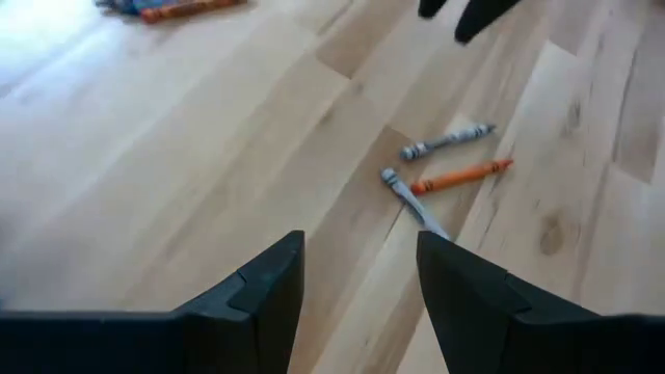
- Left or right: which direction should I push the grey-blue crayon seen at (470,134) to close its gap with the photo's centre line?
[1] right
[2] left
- 2
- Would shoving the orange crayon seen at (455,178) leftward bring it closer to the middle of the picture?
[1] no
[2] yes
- 2
